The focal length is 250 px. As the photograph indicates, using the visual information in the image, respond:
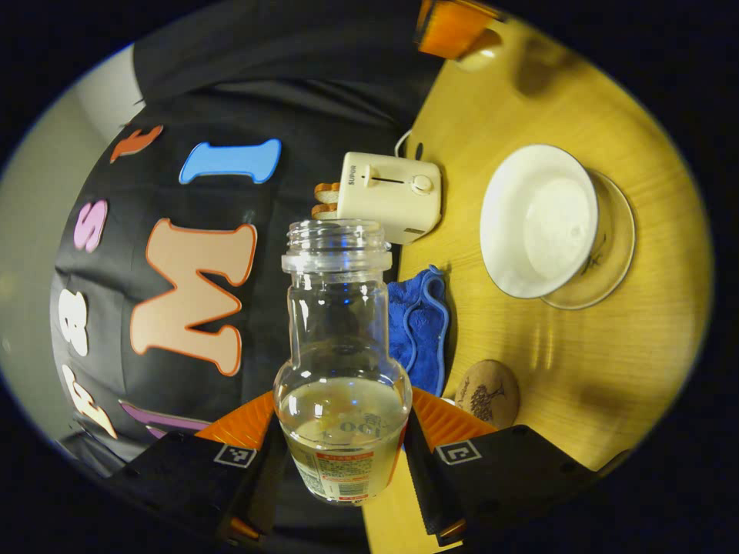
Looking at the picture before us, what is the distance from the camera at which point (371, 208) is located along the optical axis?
329mm

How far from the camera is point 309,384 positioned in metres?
0.08

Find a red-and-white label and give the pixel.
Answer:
(349, 473)

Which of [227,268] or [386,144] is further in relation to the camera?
[386,144]

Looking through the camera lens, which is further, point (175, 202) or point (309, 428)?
point (175, 202)

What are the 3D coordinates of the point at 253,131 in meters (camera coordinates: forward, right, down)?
(0.490, -0.292, -0.445)

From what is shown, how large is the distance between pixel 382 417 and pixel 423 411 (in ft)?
0.09

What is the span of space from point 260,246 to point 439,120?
475mm

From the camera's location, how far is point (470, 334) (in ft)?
0.81

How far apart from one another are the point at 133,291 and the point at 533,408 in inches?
28.93

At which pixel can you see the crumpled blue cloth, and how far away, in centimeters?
(419,327), 28.0 centimeters

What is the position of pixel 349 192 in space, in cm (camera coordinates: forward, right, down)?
(31.5, -2.6, -13.0)

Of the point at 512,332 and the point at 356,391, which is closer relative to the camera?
the point at 356,391

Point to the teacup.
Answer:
[538, 221]

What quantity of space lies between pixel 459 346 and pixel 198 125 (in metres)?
0.84

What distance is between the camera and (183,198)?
44.1 centimetres

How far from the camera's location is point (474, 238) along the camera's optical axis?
0.908 feet

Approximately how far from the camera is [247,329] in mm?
449

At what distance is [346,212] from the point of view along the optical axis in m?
0.34

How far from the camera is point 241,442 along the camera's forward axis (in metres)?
0.06
